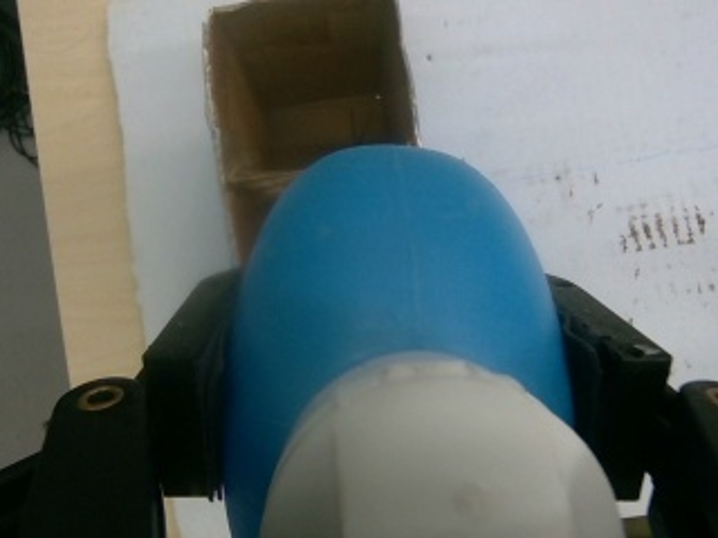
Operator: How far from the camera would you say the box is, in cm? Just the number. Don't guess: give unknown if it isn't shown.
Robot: 41
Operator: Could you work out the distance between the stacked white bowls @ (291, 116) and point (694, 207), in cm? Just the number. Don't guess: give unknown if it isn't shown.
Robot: unknown
